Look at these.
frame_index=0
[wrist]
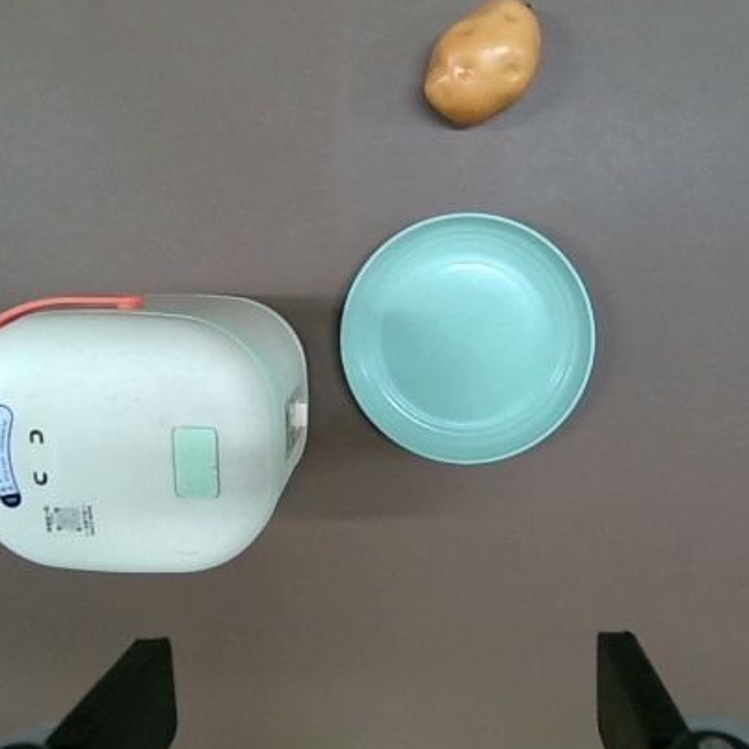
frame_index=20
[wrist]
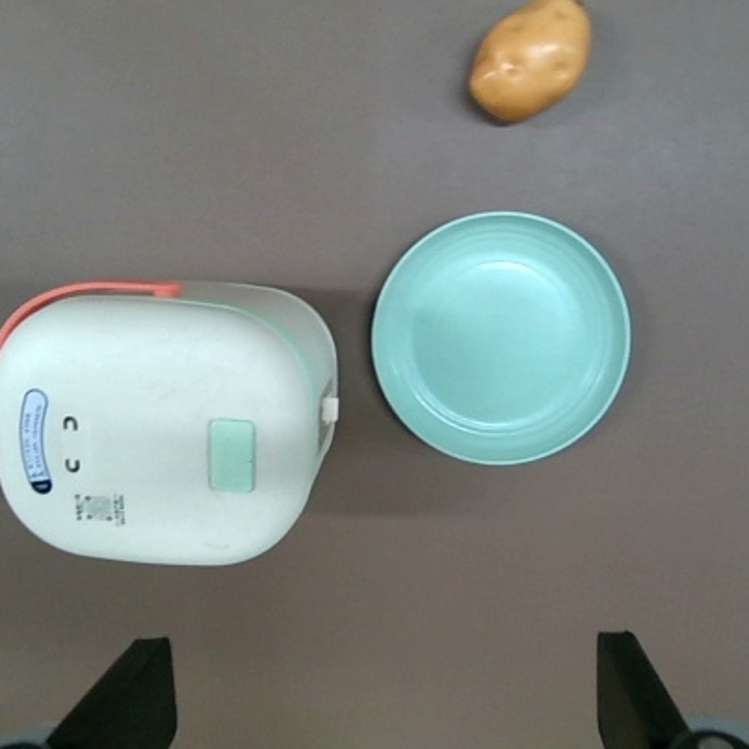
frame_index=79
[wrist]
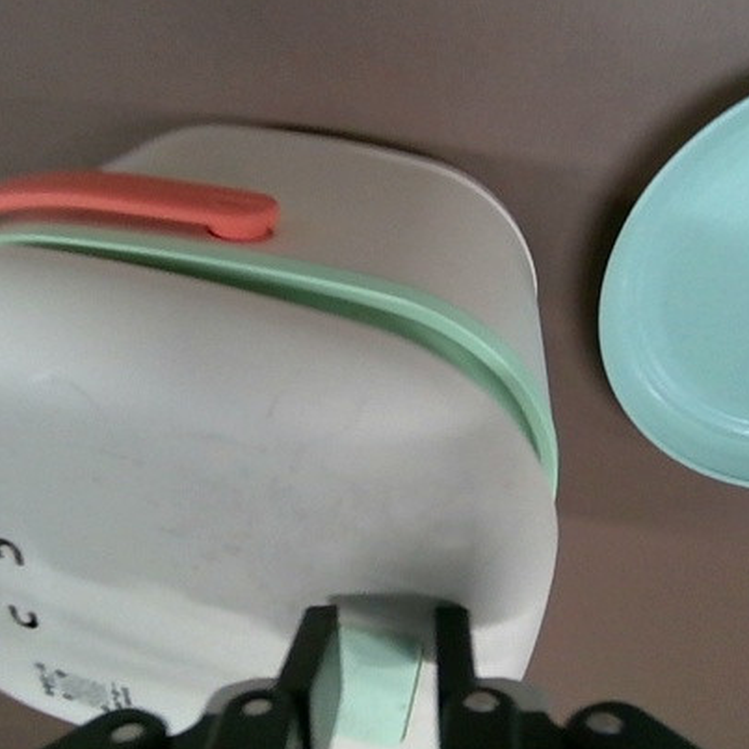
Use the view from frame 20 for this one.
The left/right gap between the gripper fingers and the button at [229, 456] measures 0.111 metres to the left.
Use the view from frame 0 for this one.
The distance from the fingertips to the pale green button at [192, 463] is 0.295 metres.
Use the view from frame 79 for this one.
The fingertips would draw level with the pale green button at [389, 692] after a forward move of 0.027 metres.
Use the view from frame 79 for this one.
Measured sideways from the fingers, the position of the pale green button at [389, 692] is 0.003 metres to the left.
